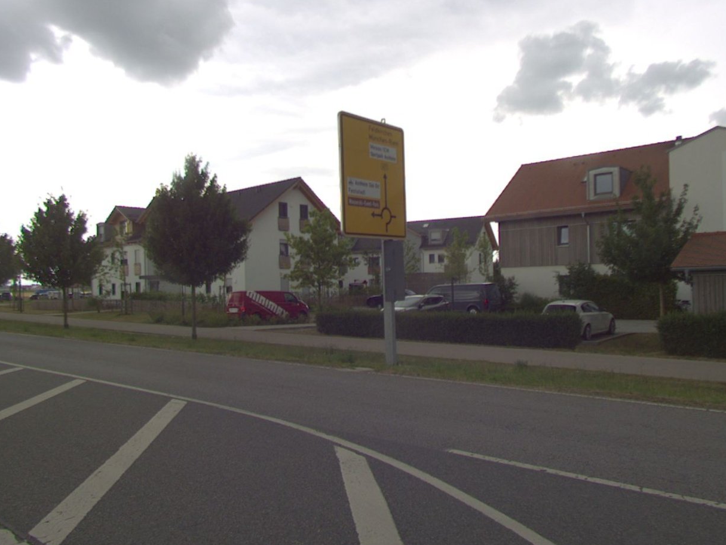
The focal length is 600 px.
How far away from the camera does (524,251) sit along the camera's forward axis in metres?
36.9

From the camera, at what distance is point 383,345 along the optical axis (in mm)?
21596

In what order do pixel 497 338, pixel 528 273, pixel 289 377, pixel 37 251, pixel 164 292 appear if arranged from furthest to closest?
pixel 164 292 → pixel 528 273 → pixel 37 251 → pixel 497 338 → pixel 289 377

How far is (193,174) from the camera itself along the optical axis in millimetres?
22825

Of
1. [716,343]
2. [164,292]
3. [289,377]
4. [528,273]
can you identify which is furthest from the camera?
[164,292]

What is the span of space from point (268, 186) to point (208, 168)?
1005 inches

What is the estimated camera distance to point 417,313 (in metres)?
23.4

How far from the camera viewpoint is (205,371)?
1131 centimetres

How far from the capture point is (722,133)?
99.4 feet

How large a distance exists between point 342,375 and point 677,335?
11116 millimetres

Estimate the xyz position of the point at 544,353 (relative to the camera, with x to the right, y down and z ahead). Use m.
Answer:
(5.42, 2.37, 18.01)

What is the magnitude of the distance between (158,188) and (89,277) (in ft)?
35.9

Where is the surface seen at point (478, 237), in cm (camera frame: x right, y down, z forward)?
(1310, -390, 6835)

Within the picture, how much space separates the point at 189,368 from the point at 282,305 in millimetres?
22850

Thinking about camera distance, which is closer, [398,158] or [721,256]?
[398,158]

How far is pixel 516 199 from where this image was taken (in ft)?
127

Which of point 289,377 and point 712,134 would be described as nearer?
point 289,377

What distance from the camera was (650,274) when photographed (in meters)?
20.1

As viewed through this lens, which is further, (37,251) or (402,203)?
(37,251)

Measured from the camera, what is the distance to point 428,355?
18372 mm

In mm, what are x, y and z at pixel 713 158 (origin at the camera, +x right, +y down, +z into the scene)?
(17531, -5513, 30519)

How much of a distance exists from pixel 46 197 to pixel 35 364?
21.0 metres

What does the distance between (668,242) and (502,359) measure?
7.42 metres
